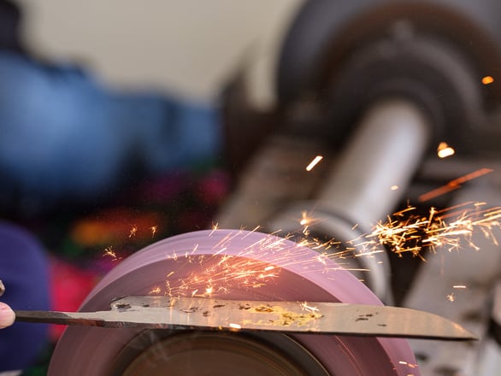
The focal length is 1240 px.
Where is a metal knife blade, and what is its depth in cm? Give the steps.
Pixel: (261, 317)
Opposite edges: (14, 310), (476, 337)
Apparent size = √((476 − 14)² + (337 − 310)²) = 463 px
Physical size ≈ 24.4 cm
Distance = focal length × physical size / apparent size = 1240 × 24.4 / 463 = 65.3 cm
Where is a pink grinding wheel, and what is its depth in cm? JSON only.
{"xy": [345, 363], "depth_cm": 67.2}
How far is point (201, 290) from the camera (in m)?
0.684
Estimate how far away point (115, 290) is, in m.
0.694
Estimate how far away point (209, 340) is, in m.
0.682
